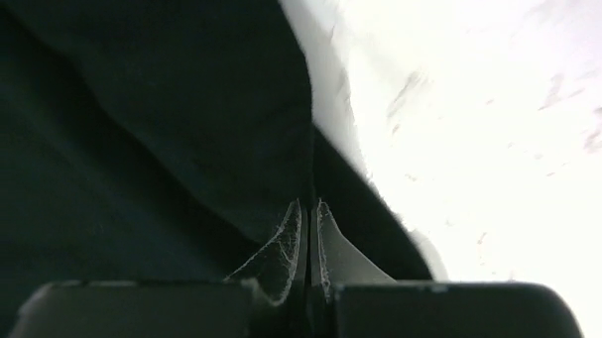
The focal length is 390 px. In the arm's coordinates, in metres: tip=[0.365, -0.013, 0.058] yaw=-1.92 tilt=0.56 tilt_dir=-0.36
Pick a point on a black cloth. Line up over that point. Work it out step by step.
Black cloth: pixel (118, 66)
Spot straight below the gripper: (311, 170)
Error right in the image ≈ -0.089 m
Error up in the image ≈ 0.052 m
Image right, in the arm's axes = (cos(yaw), sin(yaw)) = (cos(-1.92), sin(-1.92)) = (-0.342, -0.940)
Image up, in the arm's axes = (-sin(yaw), cos(yaw)) = (0.940, -0.342)
Move = error right × image right + error up × image up = -0.089 × (-0.342, -0.940) + 0.052 × (0.940, -0.342) = (0.079, 0.066) m
Target = tip + move = (0.365, -0.013) + (0.079, 0.066) = (0.444, 0.053) m
Distance to move = √(0.079² + 0.066²) = 0.103 m
Already lined up (within 0.02 m)? 0.103 ≥ 0.02, so no
